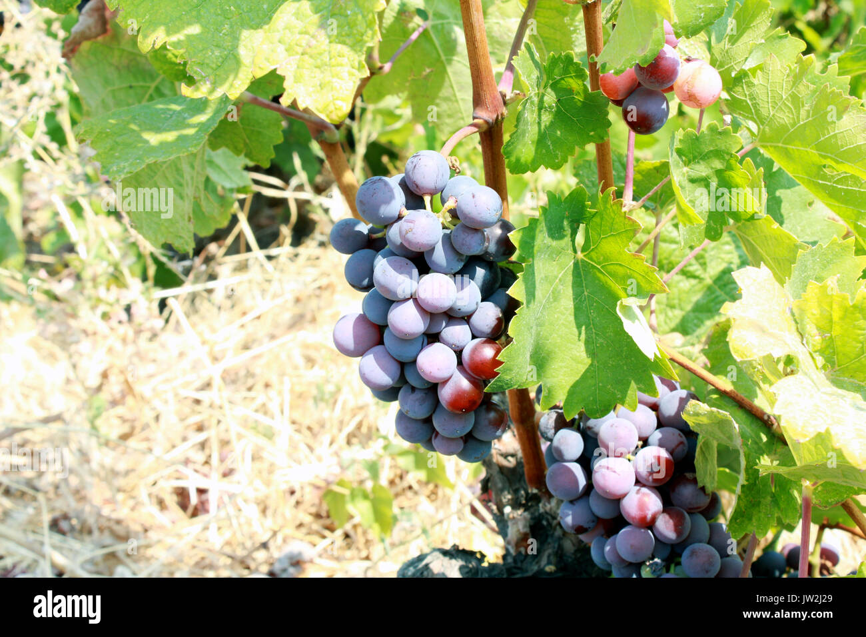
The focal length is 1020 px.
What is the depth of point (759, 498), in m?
0.42
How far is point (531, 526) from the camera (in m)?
0.52
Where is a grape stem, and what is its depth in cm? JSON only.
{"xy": [805, 530], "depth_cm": 41.5}
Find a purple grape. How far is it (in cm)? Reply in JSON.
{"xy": [380, 200], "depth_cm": 38.7}
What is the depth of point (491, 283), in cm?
41.4
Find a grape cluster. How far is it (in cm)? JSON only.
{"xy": [430, 302], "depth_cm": 38.8}
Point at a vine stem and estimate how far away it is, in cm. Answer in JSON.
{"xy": [724, 389], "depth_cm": 41.7}
